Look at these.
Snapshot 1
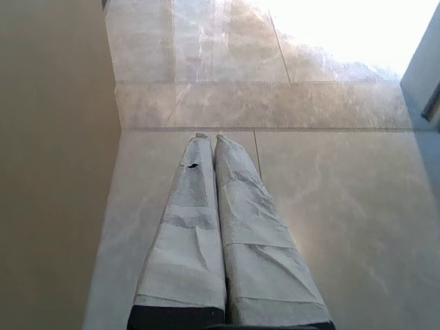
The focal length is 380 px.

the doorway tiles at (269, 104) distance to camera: 49 inches.
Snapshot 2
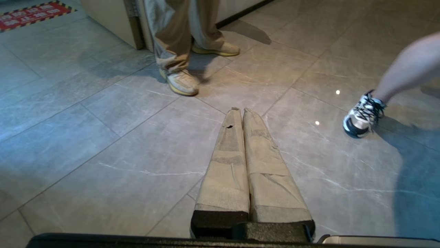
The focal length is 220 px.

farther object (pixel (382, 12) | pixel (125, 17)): Pixel (382, 12).
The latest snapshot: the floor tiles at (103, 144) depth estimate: 38 inches.
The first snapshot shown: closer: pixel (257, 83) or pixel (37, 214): Pixel (37, 214).
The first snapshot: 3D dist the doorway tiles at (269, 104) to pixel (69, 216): 31 inches.
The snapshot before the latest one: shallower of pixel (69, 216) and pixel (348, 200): Pixel (69, 216).
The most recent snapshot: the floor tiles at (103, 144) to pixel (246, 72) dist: 34 inches.
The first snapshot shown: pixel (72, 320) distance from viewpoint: 26 inches.
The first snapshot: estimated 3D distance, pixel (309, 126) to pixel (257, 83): 10 inches.
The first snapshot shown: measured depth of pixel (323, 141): 45 inches.
